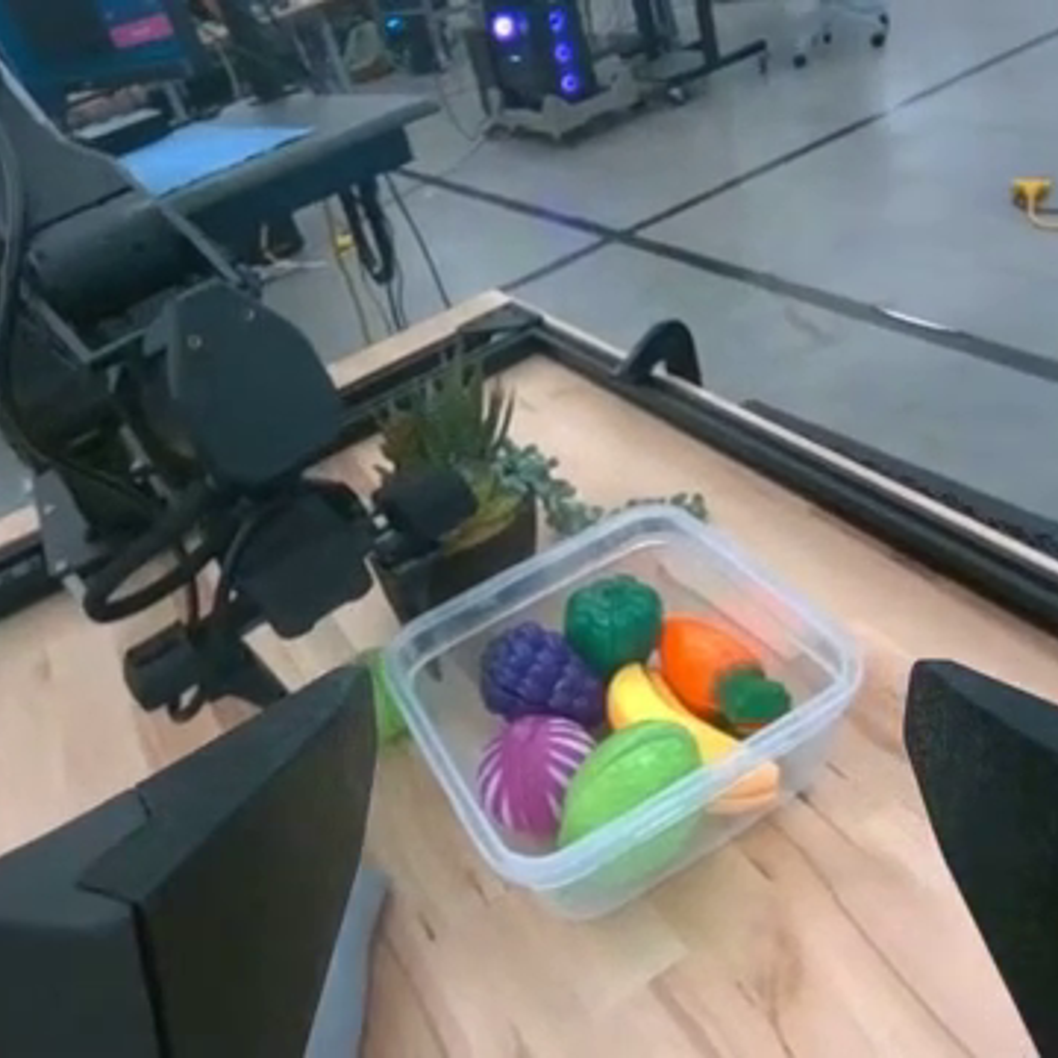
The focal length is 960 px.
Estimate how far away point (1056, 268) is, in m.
2.574
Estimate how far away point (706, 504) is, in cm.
59.5
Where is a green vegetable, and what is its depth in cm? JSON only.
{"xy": [612, 615], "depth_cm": 45.7}
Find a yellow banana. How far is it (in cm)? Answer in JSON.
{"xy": [639, 692], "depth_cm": 43.5}
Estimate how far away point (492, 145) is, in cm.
508.3
